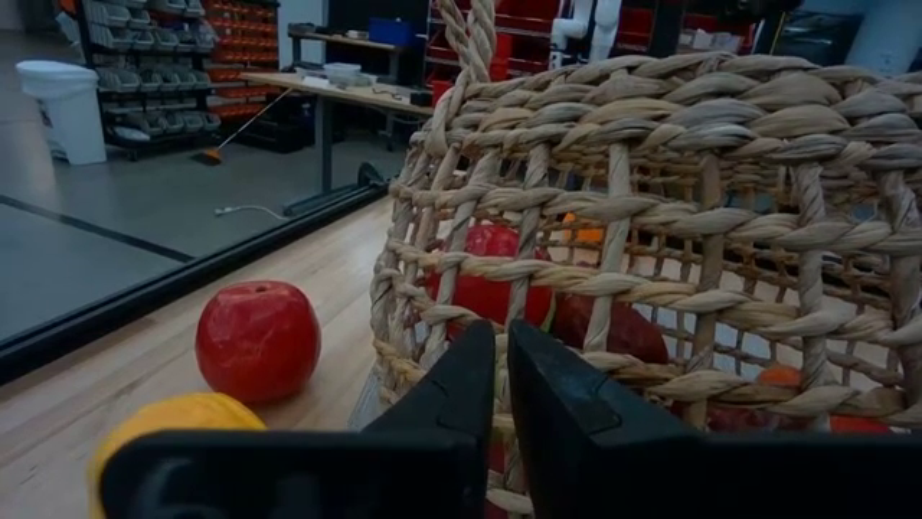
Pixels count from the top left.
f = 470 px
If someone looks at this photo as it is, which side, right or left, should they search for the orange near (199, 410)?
Left
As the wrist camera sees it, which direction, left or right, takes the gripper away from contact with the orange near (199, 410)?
Right
